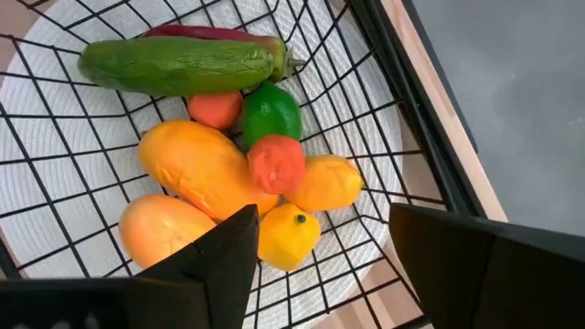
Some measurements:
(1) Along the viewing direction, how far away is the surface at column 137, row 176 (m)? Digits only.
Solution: 0.269
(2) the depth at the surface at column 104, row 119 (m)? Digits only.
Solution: 0.266
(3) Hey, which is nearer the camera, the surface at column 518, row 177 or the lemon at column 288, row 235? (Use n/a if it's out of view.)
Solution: lemon at column 288, row 235
